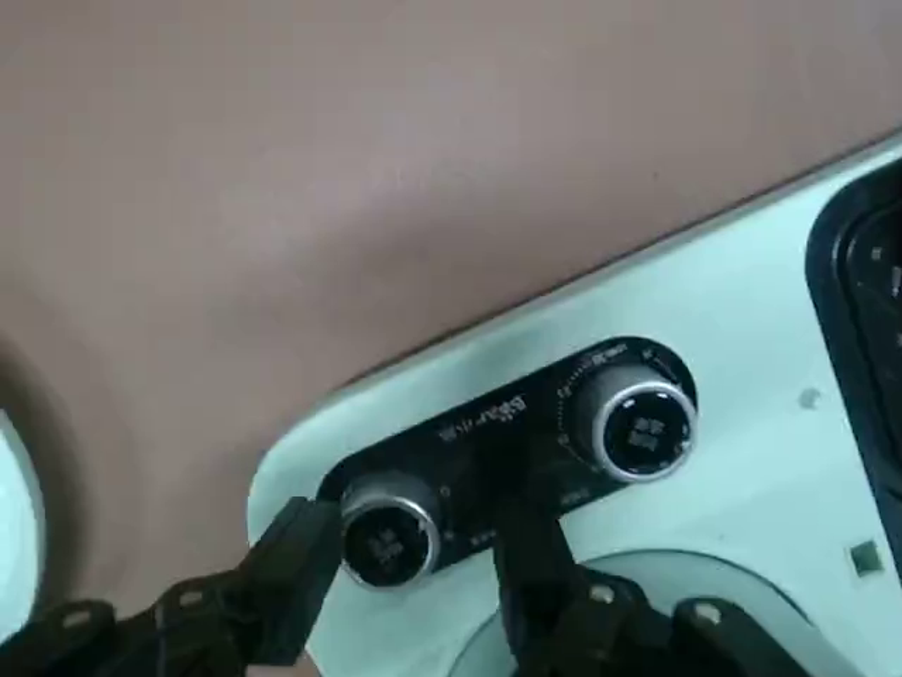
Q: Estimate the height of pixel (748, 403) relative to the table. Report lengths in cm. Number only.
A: 6
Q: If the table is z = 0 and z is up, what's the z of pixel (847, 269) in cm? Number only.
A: 6
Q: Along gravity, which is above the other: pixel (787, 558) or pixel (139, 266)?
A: pixel (787, 558)
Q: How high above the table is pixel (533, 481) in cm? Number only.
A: 6
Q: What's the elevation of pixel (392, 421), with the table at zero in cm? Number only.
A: 6
